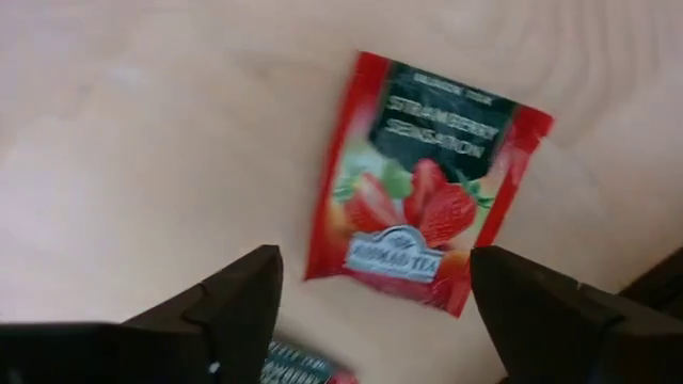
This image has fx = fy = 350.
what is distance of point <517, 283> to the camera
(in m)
0.080 meters
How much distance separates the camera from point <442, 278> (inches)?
5.2 inches
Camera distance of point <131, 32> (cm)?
9.6 centimeters
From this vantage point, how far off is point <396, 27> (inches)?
3.9 inches
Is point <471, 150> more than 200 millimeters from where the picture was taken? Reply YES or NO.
NO
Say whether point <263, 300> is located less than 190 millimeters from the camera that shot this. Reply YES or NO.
YES
